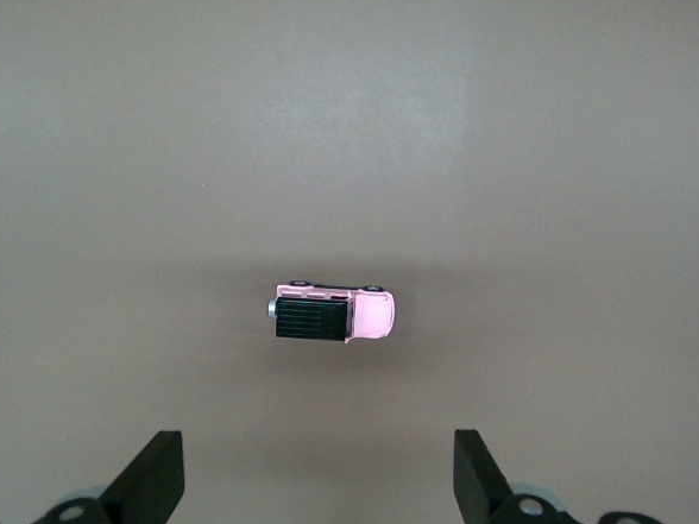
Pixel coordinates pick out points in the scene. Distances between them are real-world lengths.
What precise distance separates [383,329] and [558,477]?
289 mm

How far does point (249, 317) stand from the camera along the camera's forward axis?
51.7cm

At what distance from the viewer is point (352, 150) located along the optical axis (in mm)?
486

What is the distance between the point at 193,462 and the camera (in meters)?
0.543

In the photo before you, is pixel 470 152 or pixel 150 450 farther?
pixel 470 152

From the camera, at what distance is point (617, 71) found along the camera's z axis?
0.469 metres

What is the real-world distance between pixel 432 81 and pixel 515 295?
0.806ft

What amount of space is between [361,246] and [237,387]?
0.716 ft

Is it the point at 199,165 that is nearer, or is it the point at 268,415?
the point at 199,165

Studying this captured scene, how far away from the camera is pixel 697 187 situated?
487 mm

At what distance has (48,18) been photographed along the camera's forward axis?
0.468 meters

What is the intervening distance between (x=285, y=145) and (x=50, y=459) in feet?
1.533

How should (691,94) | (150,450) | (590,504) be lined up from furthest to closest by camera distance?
(590,504) → (691,94) → (150,450)

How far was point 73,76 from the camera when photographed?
1.565 feet

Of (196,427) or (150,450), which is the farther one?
(196,427)

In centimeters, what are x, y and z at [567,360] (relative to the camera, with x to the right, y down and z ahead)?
(24.7, 11.2, 51.9)

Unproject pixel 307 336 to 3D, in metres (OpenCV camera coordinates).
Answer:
(-0.042, 0.075, 0.461)

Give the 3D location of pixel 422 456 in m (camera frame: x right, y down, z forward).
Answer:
(0.086, 0.230, 0.540)

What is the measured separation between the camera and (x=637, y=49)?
46.6cm

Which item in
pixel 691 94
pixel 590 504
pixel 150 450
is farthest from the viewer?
pixel 590 504

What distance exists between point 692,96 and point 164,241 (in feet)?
1.890

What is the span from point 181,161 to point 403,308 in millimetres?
288

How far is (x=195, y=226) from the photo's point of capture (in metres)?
0.501
